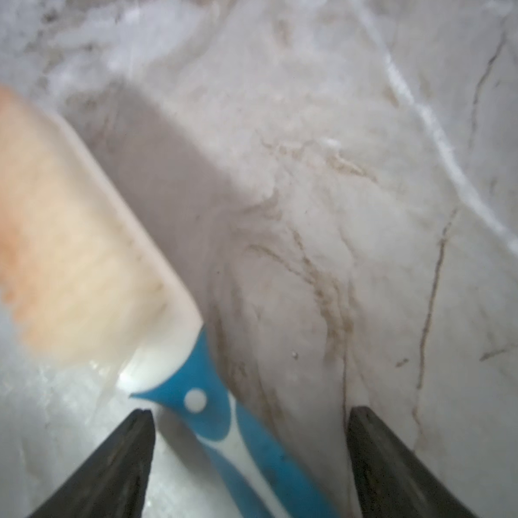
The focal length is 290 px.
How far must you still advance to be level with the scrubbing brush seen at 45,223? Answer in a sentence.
The forward distance from the fingertips along the tool axis to the scrubbing brush seen at 45,223 is 1.1 centimeters.
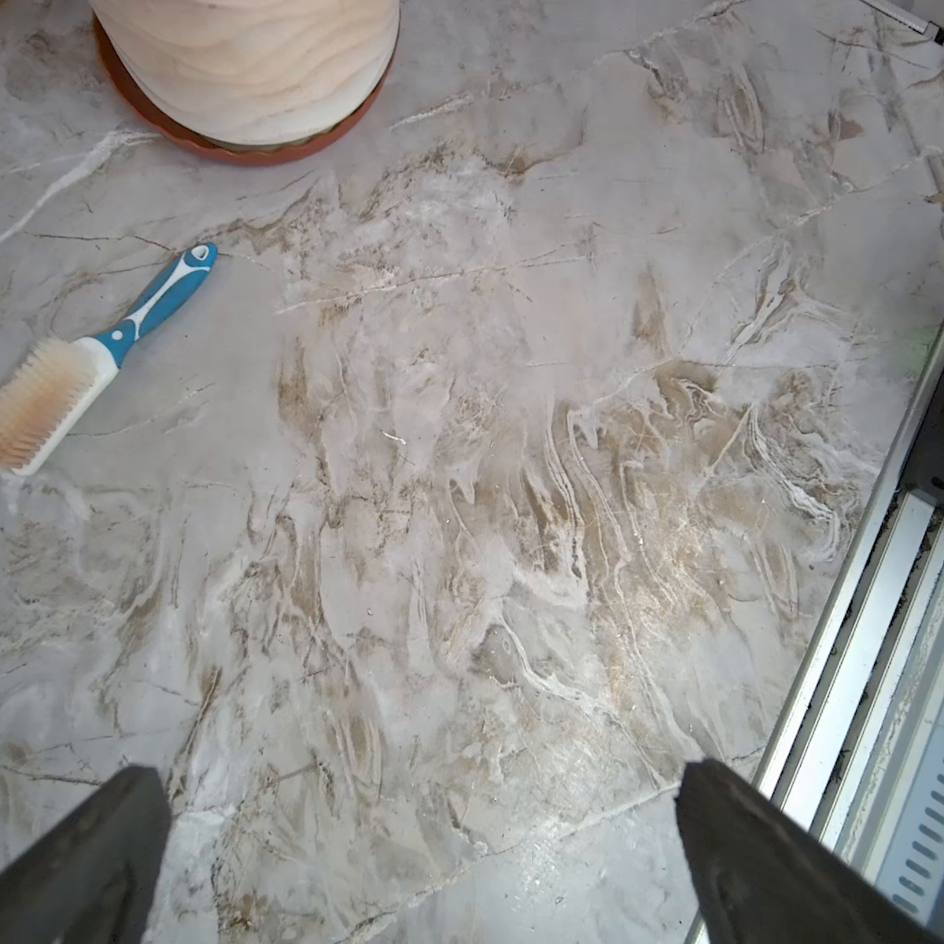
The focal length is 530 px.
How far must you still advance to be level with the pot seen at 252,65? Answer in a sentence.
The forward distance from the fingertips along the tool axis to the pot seen at 252,65 is 33.1 centimeters.
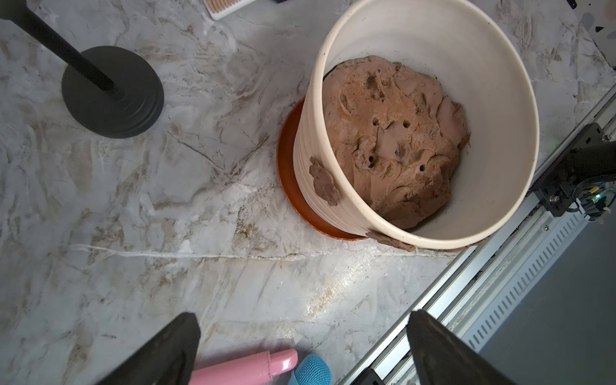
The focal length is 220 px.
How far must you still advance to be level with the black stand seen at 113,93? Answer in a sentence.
The forward distance from the fingertips along the tool axis to the black stand seen at 113,93 is 24.3 centimeters.
